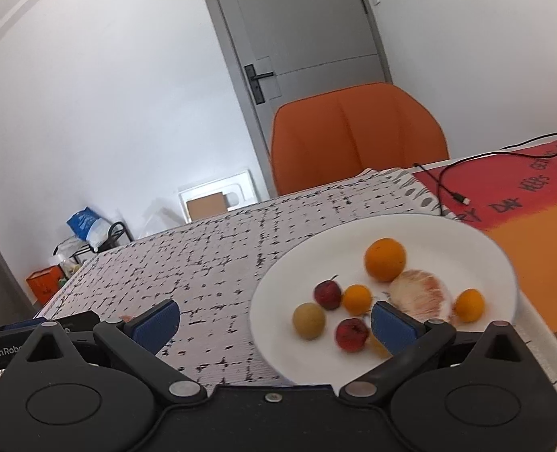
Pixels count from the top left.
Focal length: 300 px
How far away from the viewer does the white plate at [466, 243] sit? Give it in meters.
~0.220 m

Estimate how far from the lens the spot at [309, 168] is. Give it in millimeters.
~719 mm

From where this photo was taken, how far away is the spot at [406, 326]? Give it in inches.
~3.7 in

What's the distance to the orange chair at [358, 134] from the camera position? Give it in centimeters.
~76.1 cm

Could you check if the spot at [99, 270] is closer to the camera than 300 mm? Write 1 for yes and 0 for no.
0

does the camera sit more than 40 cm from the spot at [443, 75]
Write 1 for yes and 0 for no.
1

